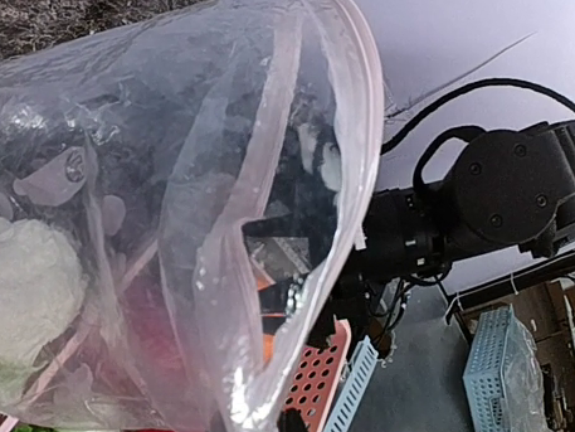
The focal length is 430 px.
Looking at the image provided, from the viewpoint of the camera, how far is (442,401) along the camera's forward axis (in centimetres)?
71.3

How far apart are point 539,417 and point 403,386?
1.133 ft

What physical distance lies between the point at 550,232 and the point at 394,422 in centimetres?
43.6

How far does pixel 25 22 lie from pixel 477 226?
0.428 m

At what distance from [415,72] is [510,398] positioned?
64.0cm

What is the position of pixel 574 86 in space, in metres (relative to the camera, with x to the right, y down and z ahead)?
(0.496, -0.212, 0.605)

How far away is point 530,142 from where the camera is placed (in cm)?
19.2

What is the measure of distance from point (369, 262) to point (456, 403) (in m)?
0.663

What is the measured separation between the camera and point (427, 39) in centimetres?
68.5

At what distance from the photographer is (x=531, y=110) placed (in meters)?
0.651

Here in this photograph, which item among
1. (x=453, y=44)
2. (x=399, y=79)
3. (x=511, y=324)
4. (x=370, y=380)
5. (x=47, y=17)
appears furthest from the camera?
(x=511, y=324)

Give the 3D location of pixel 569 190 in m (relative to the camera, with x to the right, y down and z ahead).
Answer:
(0.142, -0.011, 0.185)

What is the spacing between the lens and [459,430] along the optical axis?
734 mm

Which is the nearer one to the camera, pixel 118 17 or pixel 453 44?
pixel 118 17

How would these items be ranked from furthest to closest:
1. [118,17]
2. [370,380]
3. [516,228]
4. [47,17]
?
[370,380] → [118,17] → [47,17] → [516,228]

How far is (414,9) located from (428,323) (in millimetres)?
566

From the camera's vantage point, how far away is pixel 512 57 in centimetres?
63.4

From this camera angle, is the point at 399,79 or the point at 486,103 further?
the point at 399,79

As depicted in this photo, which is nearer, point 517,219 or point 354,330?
point 517,219

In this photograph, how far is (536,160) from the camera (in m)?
0.190

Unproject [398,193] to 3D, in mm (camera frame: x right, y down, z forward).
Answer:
(74, -15, 282)

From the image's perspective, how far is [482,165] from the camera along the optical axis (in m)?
0.196

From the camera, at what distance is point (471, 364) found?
0.791 meters
